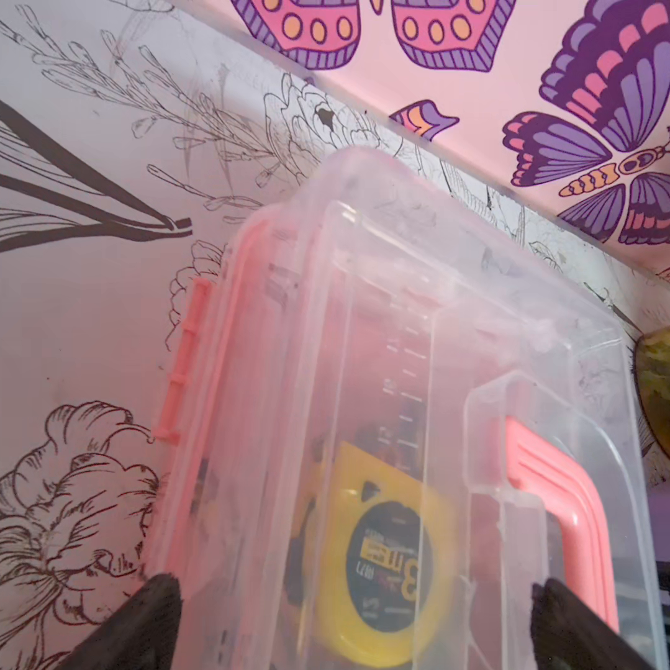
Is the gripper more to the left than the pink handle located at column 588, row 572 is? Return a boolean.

True

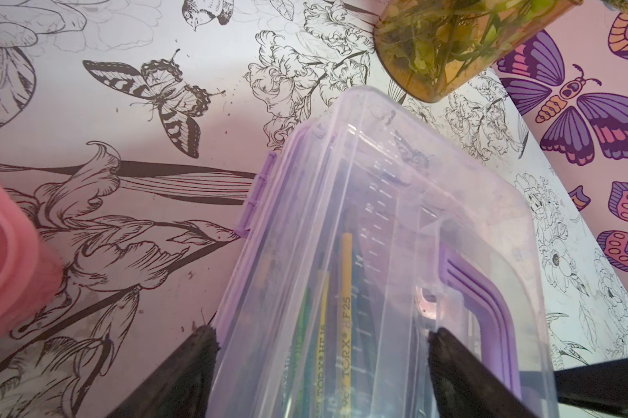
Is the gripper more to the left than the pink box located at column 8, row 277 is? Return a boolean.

False

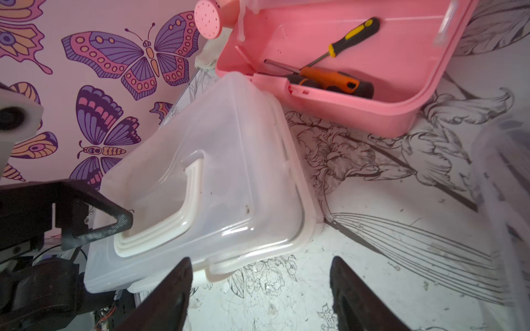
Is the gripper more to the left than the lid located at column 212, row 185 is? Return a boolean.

False

